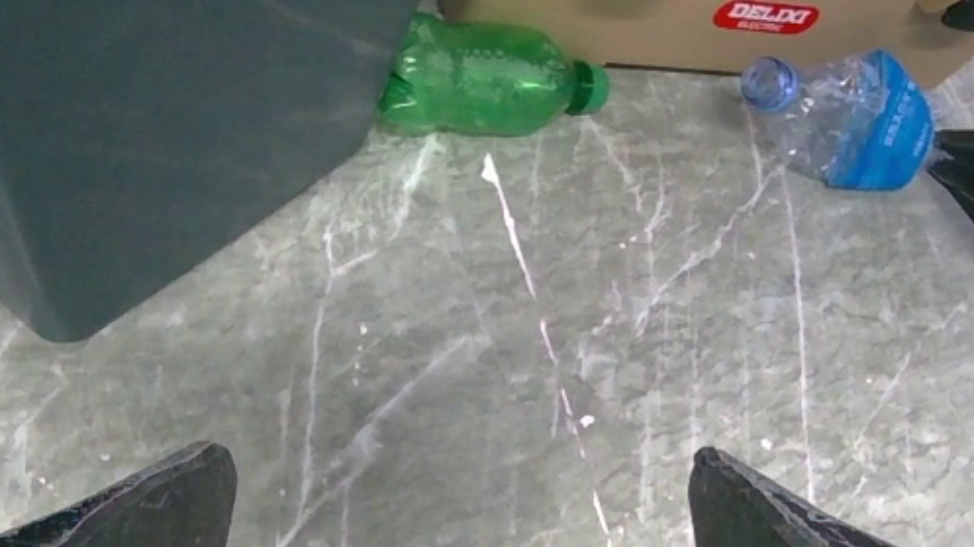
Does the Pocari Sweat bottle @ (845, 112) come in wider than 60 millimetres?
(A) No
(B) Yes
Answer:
B
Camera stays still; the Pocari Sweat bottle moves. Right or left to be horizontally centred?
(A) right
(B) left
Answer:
B
